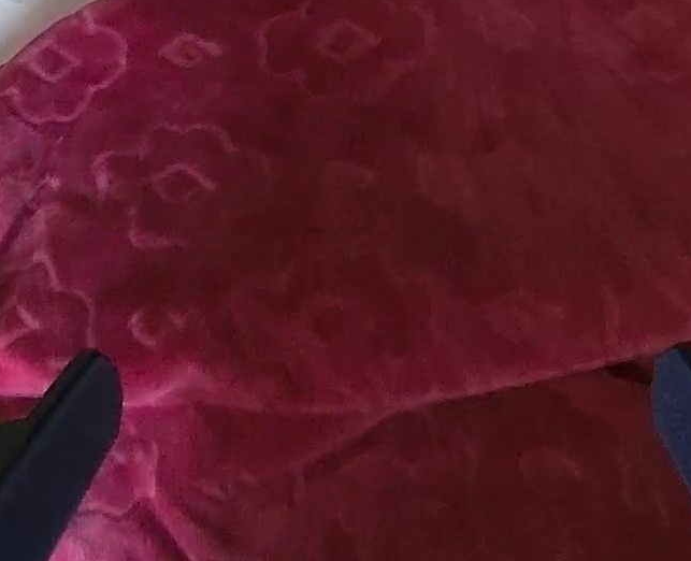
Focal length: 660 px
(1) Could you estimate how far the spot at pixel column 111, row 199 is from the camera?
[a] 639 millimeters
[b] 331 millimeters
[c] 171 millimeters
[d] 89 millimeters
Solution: [b] 331 millimeters
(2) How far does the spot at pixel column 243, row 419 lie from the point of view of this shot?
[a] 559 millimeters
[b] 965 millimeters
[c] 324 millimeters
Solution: [c] 324 millimeters
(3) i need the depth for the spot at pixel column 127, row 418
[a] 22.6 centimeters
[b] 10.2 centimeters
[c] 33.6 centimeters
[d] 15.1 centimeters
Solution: [c] 33.6 centimeters
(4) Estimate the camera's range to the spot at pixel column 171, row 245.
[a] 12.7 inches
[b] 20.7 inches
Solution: [a] 12.7 inches
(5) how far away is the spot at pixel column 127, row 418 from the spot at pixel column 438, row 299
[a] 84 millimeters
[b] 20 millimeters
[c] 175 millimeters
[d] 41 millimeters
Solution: [c] 175 millimeters
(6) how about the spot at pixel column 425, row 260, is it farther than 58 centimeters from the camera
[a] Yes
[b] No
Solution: [b] No
